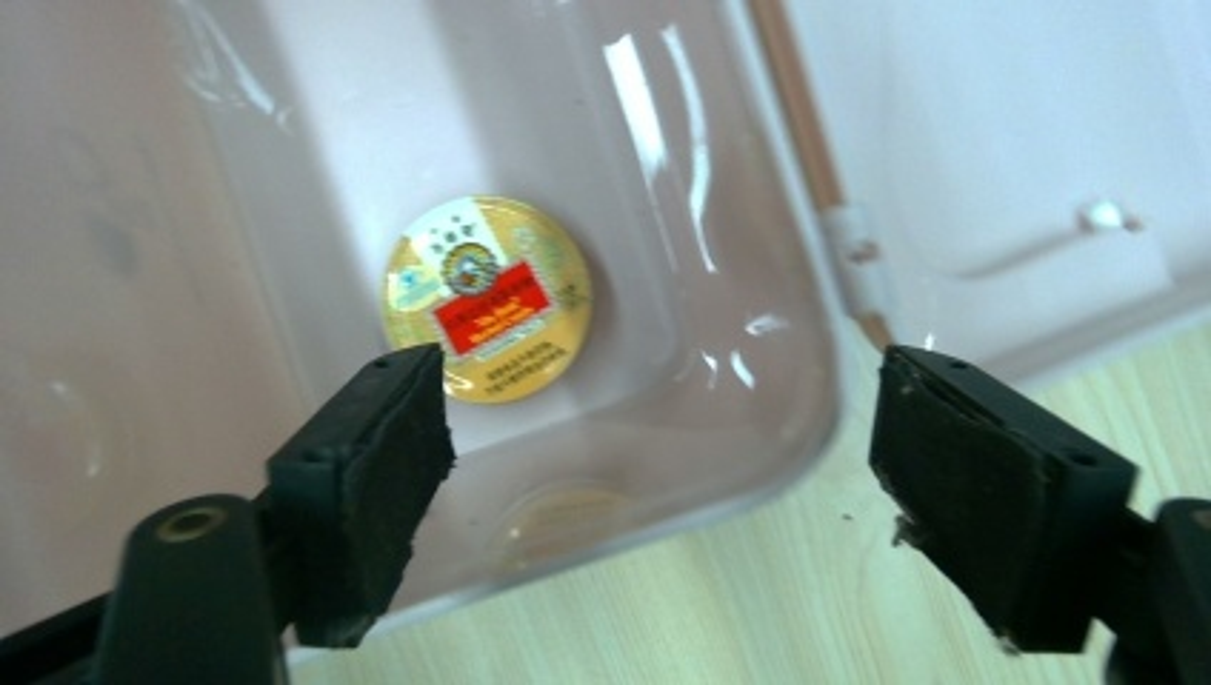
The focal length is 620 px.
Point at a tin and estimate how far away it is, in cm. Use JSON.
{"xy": [489, 301], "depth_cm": 20.8}
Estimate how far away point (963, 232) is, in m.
0.238
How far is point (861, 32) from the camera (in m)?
0.236
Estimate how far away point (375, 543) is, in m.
0.074
